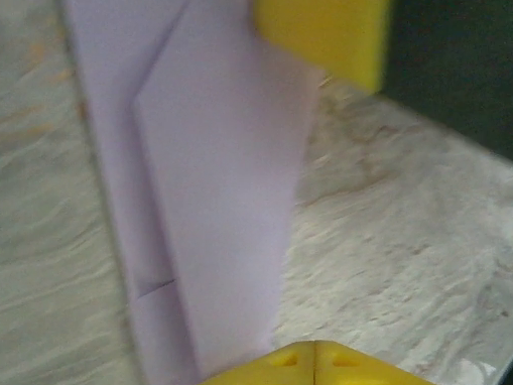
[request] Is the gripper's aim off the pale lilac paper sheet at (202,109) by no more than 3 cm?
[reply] no
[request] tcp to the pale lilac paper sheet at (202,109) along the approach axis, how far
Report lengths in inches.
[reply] 0.9 in
